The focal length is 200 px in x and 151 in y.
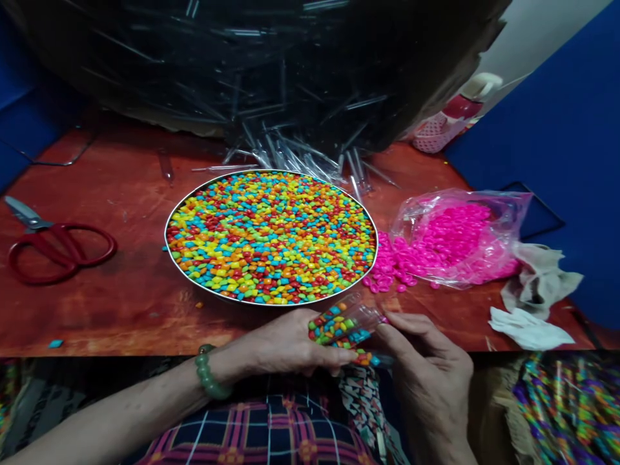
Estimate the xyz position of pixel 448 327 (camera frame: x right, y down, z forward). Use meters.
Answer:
(0.203, 0.187, 0.295)

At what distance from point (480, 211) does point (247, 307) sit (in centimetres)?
47.5

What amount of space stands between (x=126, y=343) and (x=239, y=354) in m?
0.149

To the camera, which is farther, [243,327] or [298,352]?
[243,327]

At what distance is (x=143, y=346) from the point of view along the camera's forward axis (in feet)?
0.689

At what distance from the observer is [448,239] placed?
39.0 cm

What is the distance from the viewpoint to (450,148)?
59.5 centimetres

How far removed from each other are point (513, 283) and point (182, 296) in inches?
21.24

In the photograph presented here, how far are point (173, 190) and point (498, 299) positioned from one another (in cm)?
60.7

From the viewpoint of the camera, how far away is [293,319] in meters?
0.197

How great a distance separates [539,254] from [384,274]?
11.00 inches

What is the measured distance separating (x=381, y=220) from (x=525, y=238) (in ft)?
0.977

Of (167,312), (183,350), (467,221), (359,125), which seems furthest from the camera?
(359,125)

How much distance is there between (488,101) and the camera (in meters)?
0.491

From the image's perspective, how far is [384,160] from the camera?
0.543m

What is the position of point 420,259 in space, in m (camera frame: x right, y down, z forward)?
(0.180, 0.059, 0.333)

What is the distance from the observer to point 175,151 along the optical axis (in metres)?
0.396

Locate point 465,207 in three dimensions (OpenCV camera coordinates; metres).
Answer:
(0.309, -0.064, 0.409)

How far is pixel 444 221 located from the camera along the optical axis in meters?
0.396

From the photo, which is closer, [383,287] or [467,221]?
[383,287]

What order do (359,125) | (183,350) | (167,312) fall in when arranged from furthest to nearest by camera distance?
(359,125) > (167,312) > (183,350)

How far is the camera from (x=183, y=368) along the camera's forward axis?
0.166m

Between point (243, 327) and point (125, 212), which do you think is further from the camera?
point (125, 212)
